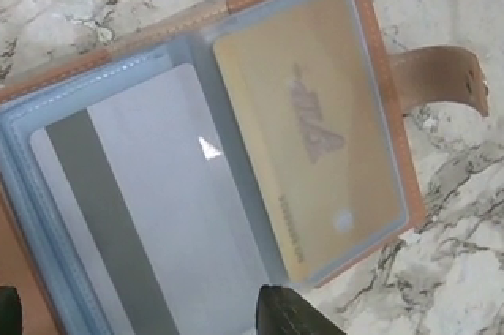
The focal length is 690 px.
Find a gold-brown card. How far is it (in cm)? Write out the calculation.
Location: (297, 79)
Edges: (278, 13), (356, 253)
Size in the image = √((356 - 278)² + (253 - 13)²) = 252 px
Actual size ≈ 8.8 cm
Distance = focal length · actual size / size in the image = 690 · 8.8 / 252 = 24.1 cm
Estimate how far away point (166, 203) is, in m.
0.201
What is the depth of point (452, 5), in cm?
26.6
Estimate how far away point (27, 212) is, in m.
0.183
